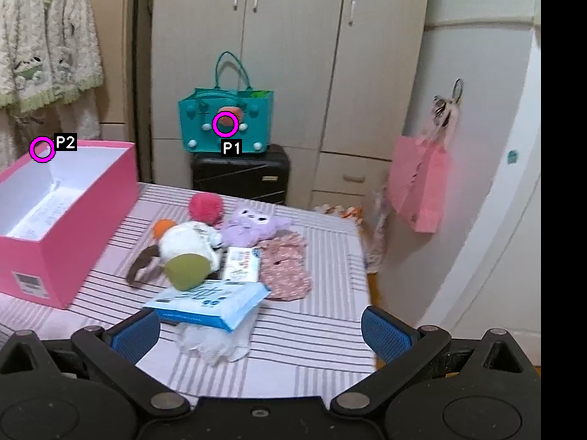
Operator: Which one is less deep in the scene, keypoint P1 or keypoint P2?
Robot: keypoint P2
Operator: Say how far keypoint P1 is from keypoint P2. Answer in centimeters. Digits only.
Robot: 61.6
